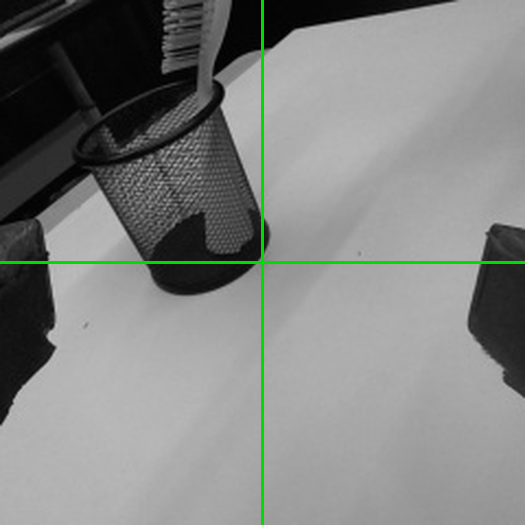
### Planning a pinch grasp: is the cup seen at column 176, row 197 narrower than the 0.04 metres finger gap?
No.

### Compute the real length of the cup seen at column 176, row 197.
0.127 metres.

